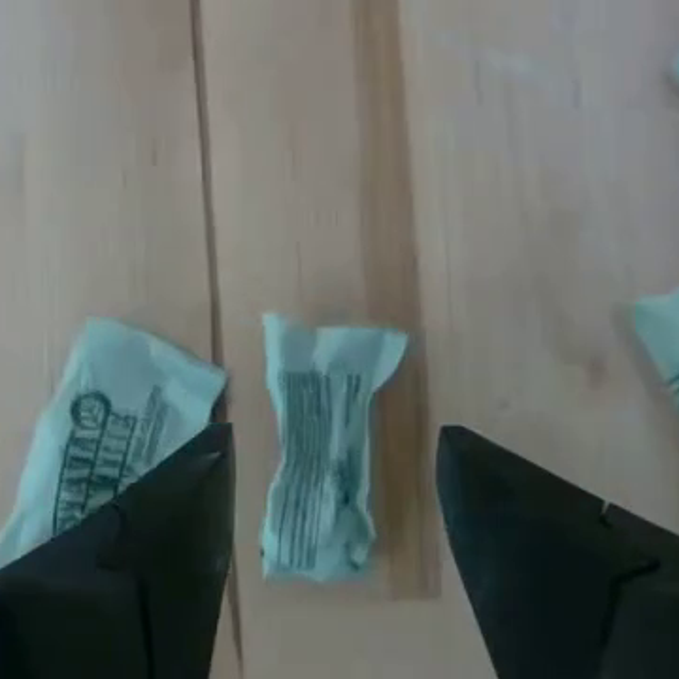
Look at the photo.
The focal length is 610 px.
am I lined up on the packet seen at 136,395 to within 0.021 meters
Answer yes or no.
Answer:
No
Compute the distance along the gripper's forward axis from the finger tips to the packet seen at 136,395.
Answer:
2.4 centimeters or so.
